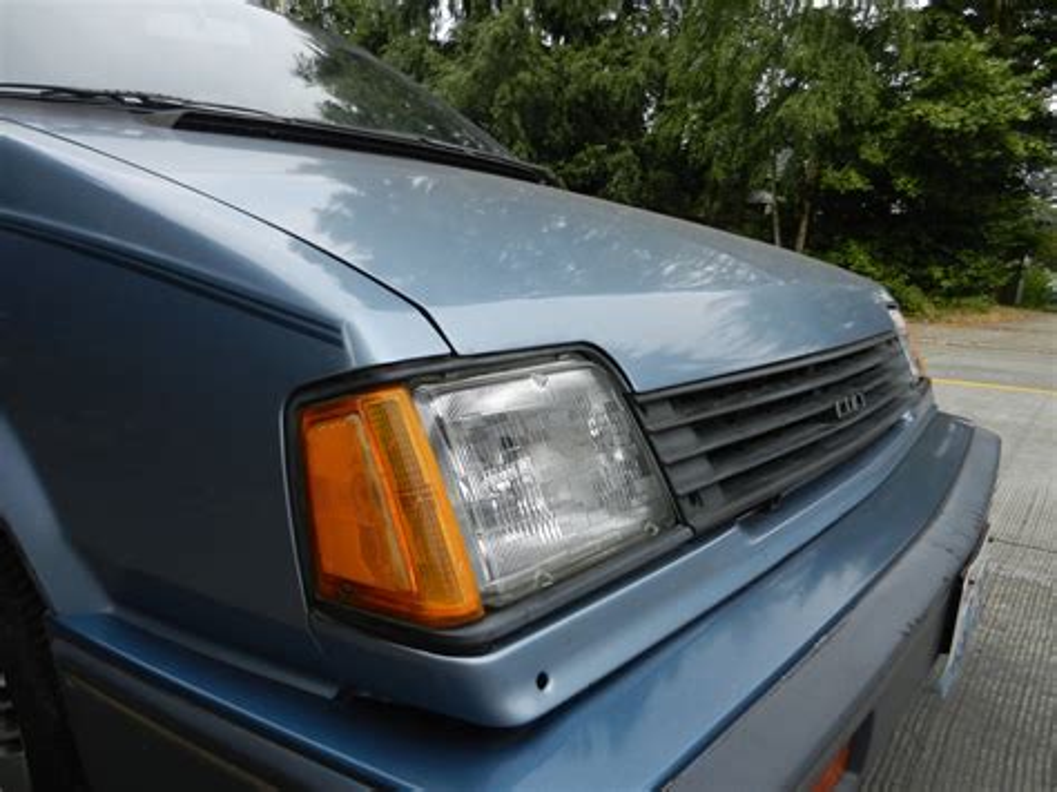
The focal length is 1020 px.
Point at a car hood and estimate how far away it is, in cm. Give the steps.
Position in the image: (527, 255)
Edges: (65, 134), (888, 329)
Size in the image = sqrt((888 - 65)^2 + (329 - 134)^2) = 846 px
Real size: about 103.4 cm
Depth = focal length * real size / size in the image = 1020 * 103.4 / 846 = 124.7 cm
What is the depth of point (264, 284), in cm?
98.0
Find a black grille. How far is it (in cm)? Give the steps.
Position in the image: (774, 427)
Edges: (665, 467), (910, 375)
Size in the image = sqrt((910 - 665)^2 + (467 - 375)^2) = 262 px
Real size: about 33.5 cm
Depth = focal length * real size / size in the image = 1020 * 33.5 / 262 = 130.4 cm
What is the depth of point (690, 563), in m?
1.11
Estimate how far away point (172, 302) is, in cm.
102.0
